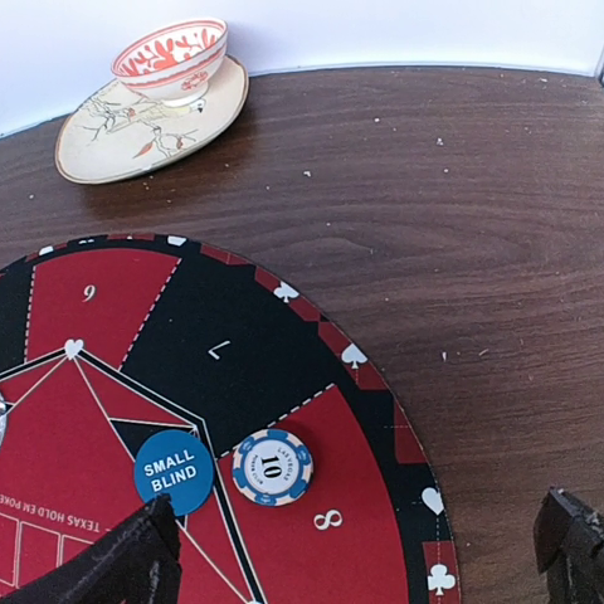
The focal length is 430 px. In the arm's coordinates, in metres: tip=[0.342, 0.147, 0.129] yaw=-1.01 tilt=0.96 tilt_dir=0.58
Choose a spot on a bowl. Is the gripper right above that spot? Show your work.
Bowl: at (179, 76)
Going straight down, the gripper lands at: (370, 529)
Gap right in the image ~ -0.147 m
Gap up in the image ~ 0.319 m
Image right, in the arm's axes = (cos(yaw), sin(yaw)) = (cos(-1.01), sin(-1.01)) = (0.532, -0.847)
Image up, in the arm's axes = (-sin(yaw), cos(yaw)) = (0.847, 0.532)
Move = gap right * image right + gap up * image up = -0.147 * (0.532, -0.847) + 0.319 * (0.847, 0.532) = (0.192, 0.294) m
New position = tip + move = (0.342, 0.147) + (0.192, 0.294) = (0.534, 0.441) m
Distance to move = sqrt(0.192**2 + 0.294**2) = 0.351 m
Lined up (within 0.02 m)? 0.351 >= 0.02, so no
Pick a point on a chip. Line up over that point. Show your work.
Chip: at (274, 466)
Going straight down, the gripper lands at: (370, 529)
Gap right in the image ~ -0.047 m
Gap up in the image ~ 0.032 m
Image right, in the arm's axes = (cos(yaw), sin(yaw)) = (cos(-1.01), sin(-1.01)) = (0.532, -0.847)
Image up, in the arm's axes = (-sin(yaw), cos(yaw)) = (0.847, 0.532)
Move = gap right * image right + gap up * image up = -0.047 * (0.532, -0.847) + 0.032 * (0.847, 0.532) = (0.002, 0.057) m
New position = tip + move = (0.342, 0.147) + (0.002, 0.057) = (0.344, 0.204) m
Distance to move = sqrt(0.002**2 + 0.057**2) = 0.057 m
Already lined up (within 0.02 m)? 0.057 >= 0.02, so no
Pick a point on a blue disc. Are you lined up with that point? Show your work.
Blue disc: at (174, 462)
Going straight down, the gripper lands at: (370, 529)
Gap right in the image ~ -0.105 m
Gap up in the image ~ 0.032 m
Image right, in the arm's axes = (cos(yaw), sin(yaw)) = (cos(-1.01), sin(-1.01)) = (0.532, -0.847)
Image up, in the arm's axes = (-sin(yaw), cos(yaw)) = (0.847, 0.532)
Move = gap right * image right + gap up * image up = -0.105 * (0.532, -0.847) + 0.032 * (0.847, 0.532) = (-0.029, 0.106) m
New position = tip + move = (0.342, 0.147) + (-0.029, 0.106) = (0.313, 0.253) m
Distance to move = sqrt((-0.029)**2 + 0.106**2) = 0.110 m
Lined up (within 0.02 m)? 0.110 >= 0.02, so no
